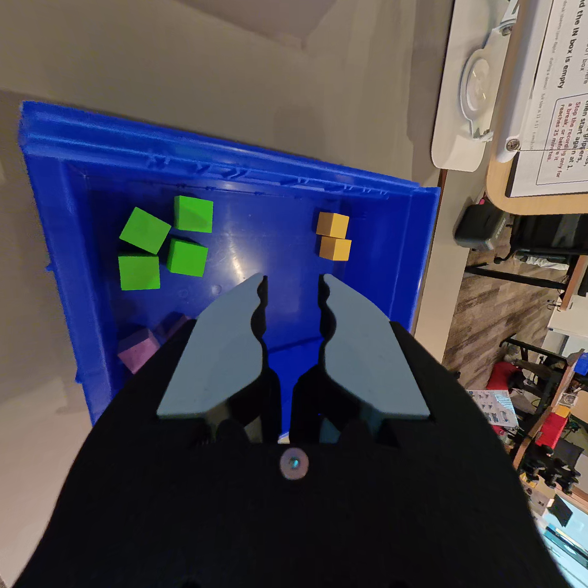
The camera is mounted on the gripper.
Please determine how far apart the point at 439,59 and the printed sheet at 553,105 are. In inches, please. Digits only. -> 6.1
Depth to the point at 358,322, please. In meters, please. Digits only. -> 0.093
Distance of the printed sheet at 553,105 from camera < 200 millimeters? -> No.
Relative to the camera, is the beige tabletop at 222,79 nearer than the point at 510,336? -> Yes.
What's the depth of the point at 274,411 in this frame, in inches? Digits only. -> 8.9
